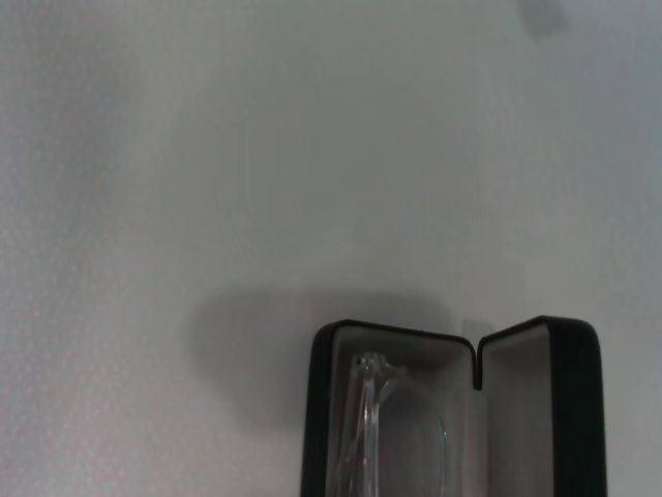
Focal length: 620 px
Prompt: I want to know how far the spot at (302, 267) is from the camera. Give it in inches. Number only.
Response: 9.7

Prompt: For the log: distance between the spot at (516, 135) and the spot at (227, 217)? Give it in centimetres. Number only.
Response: 14.9

